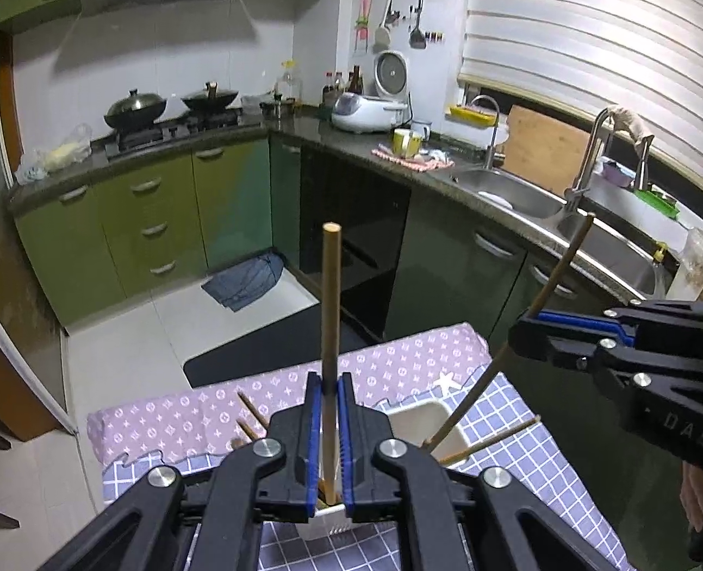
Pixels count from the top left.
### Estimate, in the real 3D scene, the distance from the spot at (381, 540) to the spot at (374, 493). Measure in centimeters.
31.4

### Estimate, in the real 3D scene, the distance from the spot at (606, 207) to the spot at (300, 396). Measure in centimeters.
122.2

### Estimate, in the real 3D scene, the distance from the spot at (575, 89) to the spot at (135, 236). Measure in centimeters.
196.6

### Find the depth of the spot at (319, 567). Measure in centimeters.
25.2

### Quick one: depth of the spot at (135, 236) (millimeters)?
1291

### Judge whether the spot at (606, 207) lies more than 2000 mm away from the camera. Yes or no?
no

